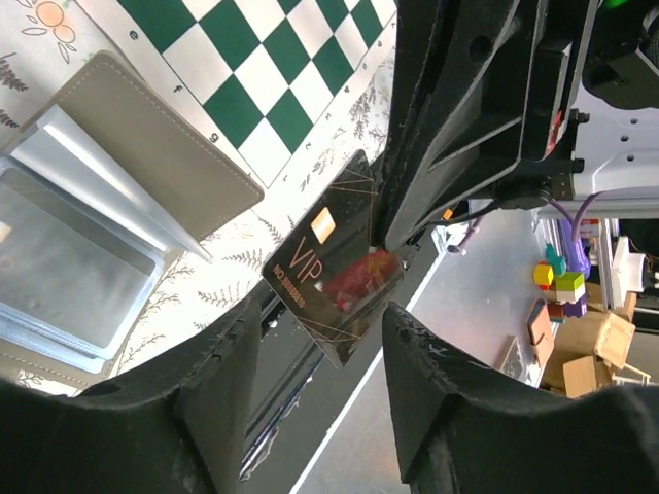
The fingertips would draw level with the dark card at (30, 252) after a forward move of 48 mm.
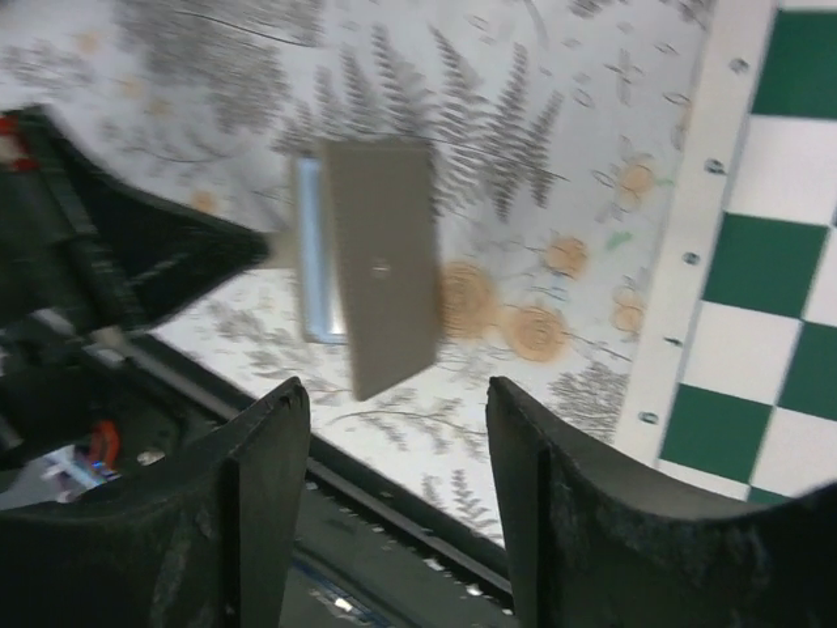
The fingertips would draw level with the card holder at (361, 183) after a forward move of 124 mm.
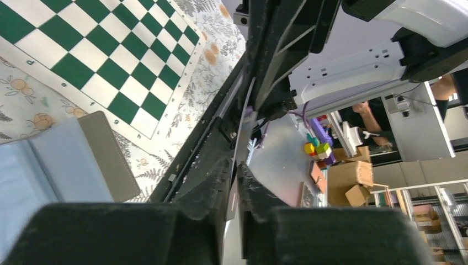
The fingertips would draw level with the chessboard at (111, 51) after a forward move of 237 mm.
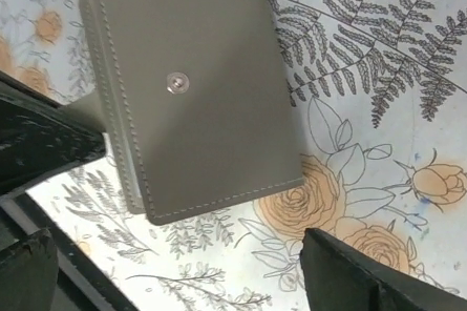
The fingertips would draw level with the edge-on card holder at (174, 5) after a forward move of 84 mm.
